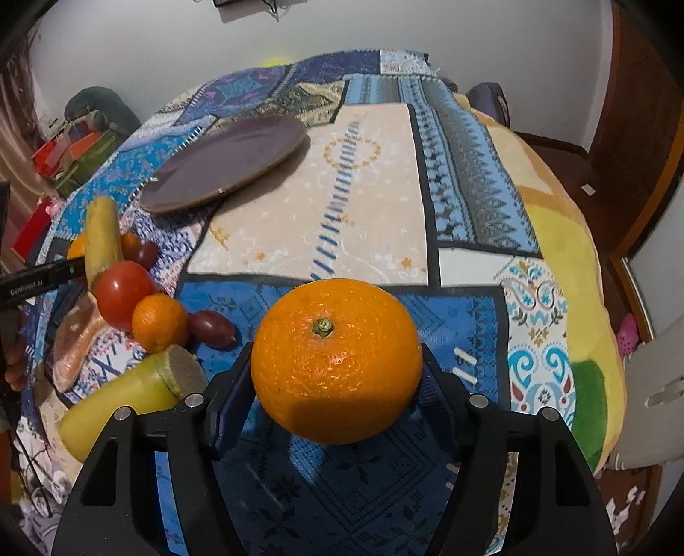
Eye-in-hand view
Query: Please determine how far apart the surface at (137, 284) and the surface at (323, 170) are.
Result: roughly 17.2 cm
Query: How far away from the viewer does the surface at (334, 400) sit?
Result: roughly 7.6 cm
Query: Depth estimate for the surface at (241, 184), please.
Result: roughly 19.0 cm
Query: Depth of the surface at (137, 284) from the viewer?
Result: roughly 13.7 cm
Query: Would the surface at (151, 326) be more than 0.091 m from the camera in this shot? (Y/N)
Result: Y
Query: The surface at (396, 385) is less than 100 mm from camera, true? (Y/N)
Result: Y
